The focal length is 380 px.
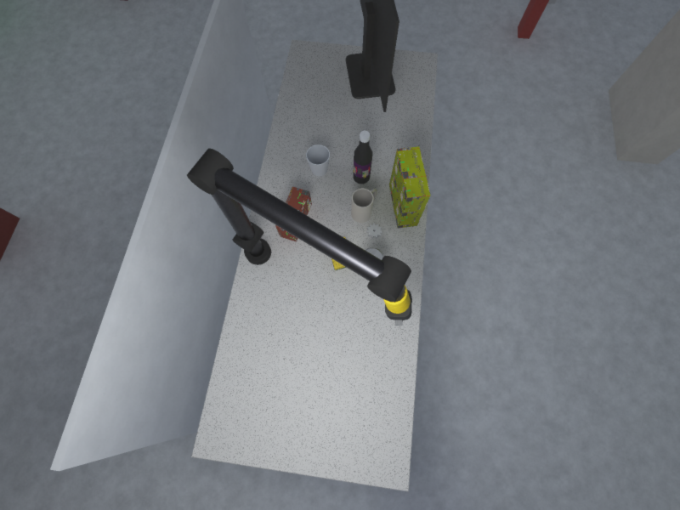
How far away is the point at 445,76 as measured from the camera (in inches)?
99.11

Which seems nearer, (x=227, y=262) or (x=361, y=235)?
(x=361, y=235)

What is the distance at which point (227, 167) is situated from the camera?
763 mm

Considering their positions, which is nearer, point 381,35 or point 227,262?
point 381,35

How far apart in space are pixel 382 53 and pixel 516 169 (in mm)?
1430

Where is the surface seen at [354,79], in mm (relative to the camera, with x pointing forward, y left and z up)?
(1467, -54, 681)

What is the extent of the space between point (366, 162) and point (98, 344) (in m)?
0.879

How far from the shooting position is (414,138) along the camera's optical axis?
138.3 cm

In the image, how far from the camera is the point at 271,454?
104.0 centimetres

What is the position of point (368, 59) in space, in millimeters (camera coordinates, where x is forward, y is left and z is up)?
(1381, -104, 712)

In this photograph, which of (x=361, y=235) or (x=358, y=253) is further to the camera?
(x=361, y=235)

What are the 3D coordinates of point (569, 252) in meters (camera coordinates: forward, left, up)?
(2.089, -1.265, 0.016)

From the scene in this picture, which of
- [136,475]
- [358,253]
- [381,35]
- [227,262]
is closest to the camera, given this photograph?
[358,253]

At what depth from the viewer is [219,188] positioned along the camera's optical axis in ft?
2.471

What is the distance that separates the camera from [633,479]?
1.716 m

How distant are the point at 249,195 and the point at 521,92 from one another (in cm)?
239.0

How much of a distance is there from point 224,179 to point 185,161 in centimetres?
50.2

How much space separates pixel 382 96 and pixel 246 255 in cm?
69.6

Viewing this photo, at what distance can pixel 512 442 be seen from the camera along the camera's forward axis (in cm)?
177.3

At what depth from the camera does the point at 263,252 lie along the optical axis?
1.199 metres

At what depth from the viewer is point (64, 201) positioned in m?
2.232

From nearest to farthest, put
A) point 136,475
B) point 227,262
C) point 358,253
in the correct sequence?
point 358,253, point 227,262, point 136,475

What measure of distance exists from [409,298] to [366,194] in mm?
476
